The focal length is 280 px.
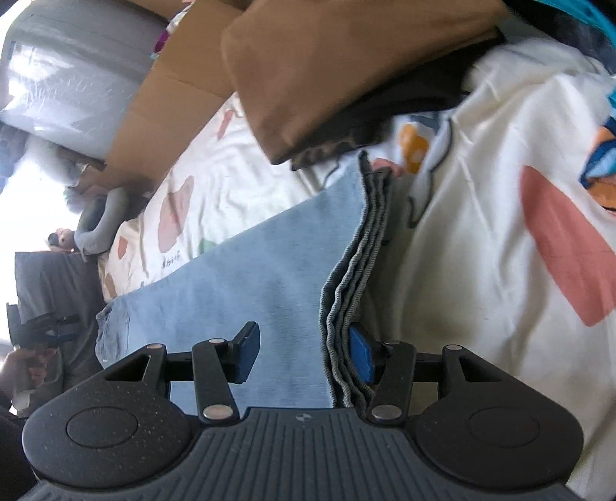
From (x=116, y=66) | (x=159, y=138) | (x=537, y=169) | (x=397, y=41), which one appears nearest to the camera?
(x=537, y=169)

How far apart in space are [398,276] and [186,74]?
63.1cm

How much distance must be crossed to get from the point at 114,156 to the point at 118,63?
36.0 cm

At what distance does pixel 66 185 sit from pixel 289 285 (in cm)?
108.9

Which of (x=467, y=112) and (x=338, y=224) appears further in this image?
(x=338, y=224)

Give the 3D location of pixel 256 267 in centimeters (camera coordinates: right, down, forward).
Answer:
(-4.9, 0.9, 30.8)

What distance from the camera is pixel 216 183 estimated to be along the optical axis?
471 mm

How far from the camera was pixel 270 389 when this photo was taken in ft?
0.841

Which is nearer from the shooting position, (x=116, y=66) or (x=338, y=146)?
(x=338, y=146)

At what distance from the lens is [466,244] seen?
6.45 inches

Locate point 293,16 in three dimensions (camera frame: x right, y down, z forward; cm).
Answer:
(-0.9, -25.2, 21.7)

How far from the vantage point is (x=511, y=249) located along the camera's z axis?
139mm

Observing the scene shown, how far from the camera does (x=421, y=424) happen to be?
0.049 metres

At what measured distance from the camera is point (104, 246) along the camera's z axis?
0.881 metres

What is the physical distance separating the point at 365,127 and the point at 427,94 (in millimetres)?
65

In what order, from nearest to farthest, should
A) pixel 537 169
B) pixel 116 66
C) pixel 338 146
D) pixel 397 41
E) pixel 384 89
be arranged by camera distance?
pixel 537 169 < pixel 397 41 < pixel 384 89 < pixel 338 146 < pixel 116 66

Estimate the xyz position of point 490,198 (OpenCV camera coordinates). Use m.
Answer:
(0.123, -0.040, 0.155)

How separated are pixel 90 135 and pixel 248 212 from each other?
2.735ft

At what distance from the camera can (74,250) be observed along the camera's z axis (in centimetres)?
92.8

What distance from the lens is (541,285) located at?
12.1 cm

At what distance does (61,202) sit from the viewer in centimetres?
83.5

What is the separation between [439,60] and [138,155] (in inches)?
36.96
